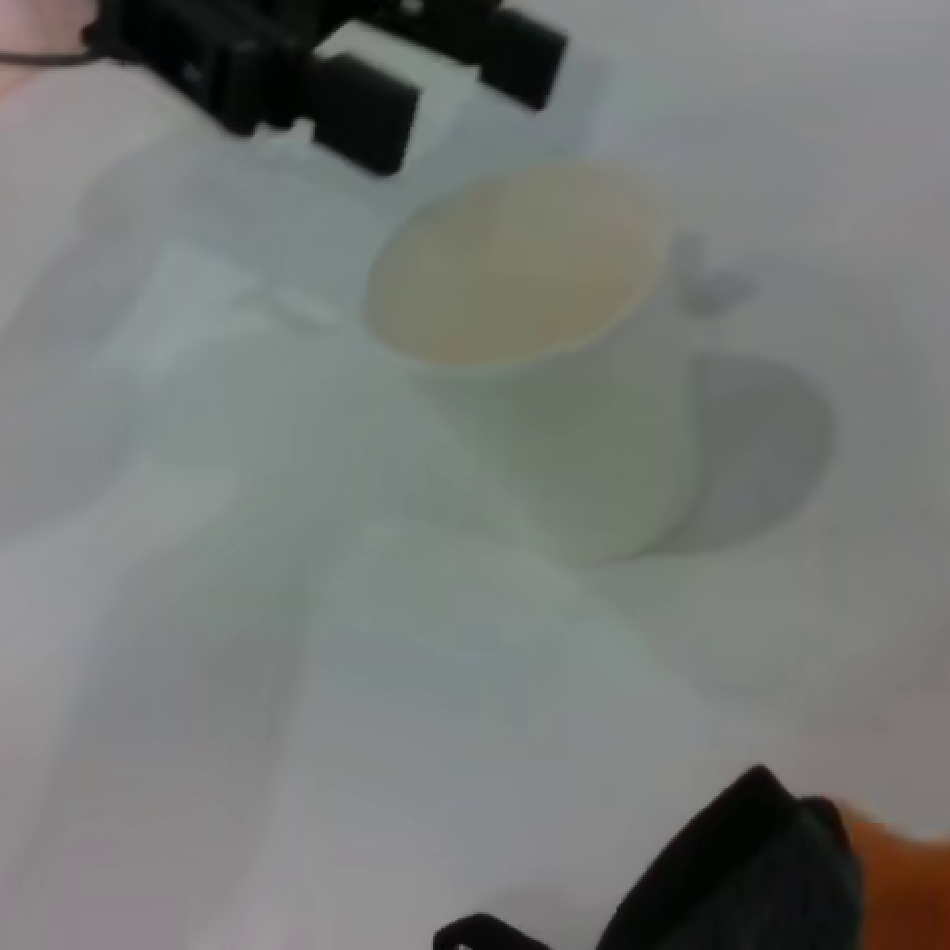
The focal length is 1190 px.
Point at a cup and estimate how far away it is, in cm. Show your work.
Position in the image: (523, 297)
Endpoints: (457, 194), (692, 494)
Size in pixels = √((692 - 457)² + (494 - 194)²) = 381 px
True size ≈ 9.7 cm
Depth = focal length · true size / size in pixels = 1190 · 9.7 / 381 = 30.3 cm
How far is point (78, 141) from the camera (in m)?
0.581
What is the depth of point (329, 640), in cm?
32.6
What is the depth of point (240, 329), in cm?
43.5
